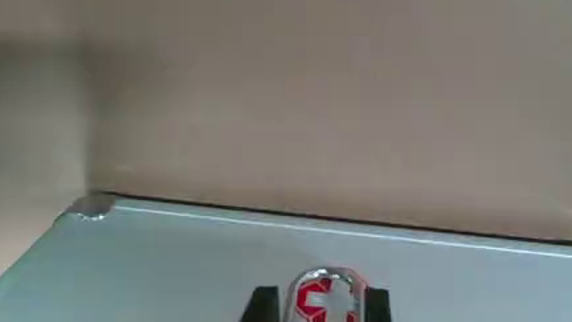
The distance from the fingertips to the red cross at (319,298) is 2 centimeters.
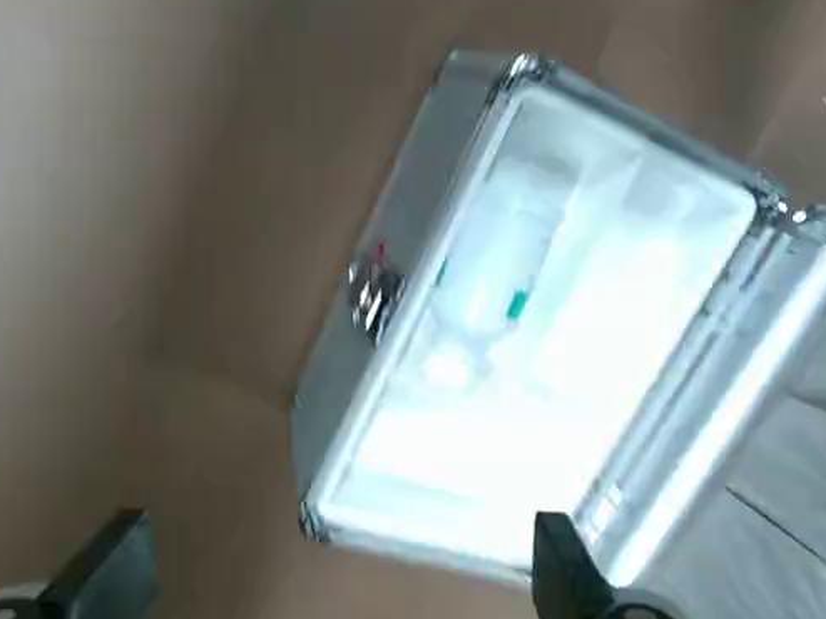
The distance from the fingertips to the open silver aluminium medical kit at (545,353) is 19 centimeters.
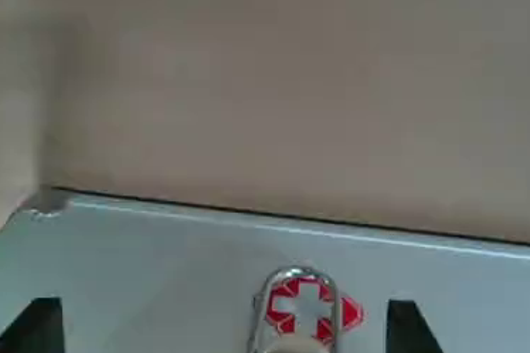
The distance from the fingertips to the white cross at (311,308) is 3 centimeters.
